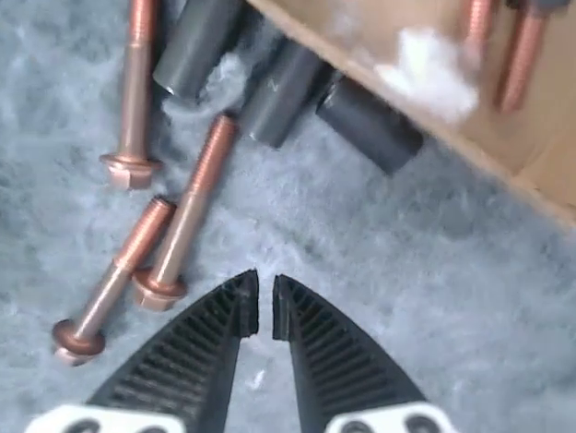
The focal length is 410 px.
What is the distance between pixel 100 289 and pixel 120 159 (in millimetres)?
54

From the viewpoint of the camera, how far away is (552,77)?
5.75 inches

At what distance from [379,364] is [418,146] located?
87mm

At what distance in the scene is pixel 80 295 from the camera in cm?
17.5

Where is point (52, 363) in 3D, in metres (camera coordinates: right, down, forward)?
(-0.103, 0.064, 0.184)

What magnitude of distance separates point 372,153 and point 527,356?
0.377 feet

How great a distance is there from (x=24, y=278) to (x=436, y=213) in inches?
6.63

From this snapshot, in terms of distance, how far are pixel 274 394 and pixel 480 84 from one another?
0.151 metres

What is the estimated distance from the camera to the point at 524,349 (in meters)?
0.178

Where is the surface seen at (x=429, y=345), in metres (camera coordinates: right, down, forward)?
(0.061, 0.056, 0.178)

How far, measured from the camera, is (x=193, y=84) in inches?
5.66

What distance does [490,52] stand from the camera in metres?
0.144

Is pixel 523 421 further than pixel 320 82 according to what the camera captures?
Yes

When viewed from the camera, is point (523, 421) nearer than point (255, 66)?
No

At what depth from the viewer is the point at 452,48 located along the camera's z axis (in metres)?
0.144

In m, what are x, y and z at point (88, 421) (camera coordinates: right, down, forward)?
(-0.035, 0.036, 0.073)

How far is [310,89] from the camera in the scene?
14.7 cm

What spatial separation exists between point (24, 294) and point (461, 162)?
0.601ft

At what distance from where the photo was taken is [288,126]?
14.8 centimetres

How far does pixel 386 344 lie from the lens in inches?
7.00
